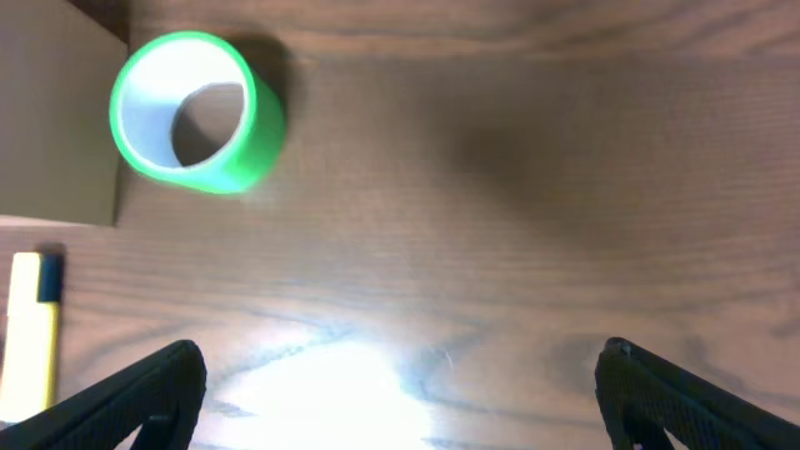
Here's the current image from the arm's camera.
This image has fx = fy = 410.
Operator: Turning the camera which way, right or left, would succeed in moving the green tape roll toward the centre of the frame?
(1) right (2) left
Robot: (2)
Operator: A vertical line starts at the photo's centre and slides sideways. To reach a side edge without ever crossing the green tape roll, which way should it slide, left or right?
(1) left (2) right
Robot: (2)
